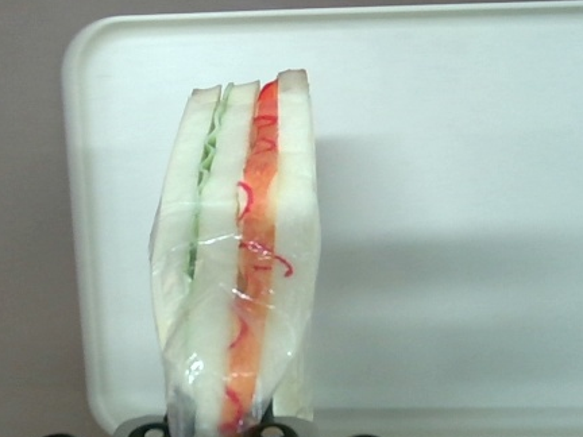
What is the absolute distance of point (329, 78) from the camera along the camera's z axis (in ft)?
1.035

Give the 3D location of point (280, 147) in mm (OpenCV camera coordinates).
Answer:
(-4, -22, 166)

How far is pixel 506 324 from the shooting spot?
1.100 feet

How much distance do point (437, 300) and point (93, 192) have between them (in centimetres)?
22.7

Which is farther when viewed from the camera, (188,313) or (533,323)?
(533,323)

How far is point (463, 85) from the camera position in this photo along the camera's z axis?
0.316m

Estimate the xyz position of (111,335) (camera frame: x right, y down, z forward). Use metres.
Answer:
(-0.118, 0.076, 0.335)

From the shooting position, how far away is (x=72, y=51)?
31.3cm

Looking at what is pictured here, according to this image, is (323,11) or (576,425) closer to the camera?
(323,11)

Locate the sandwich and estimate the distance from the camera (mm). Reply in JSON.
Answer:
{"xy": [236, 259], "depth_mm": 143}

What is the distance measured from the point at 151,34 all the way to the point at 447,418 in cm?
30.6

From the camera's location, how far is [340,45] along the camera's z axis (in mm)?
313

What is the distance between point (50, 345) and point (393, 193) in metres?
0.244

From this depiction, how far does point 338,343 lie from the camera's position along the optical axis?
13.27 inches

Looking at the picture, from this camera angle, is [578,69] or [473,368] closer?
[578,69]

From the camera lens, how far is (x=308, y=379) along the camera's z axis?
341 mm

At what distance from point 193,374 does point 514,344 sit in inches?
10.53

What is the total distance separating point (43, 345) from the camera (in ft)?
1.111

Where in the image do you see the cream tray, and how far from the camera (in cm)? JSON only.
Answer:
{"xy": [506, 234], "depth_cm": 32.8}
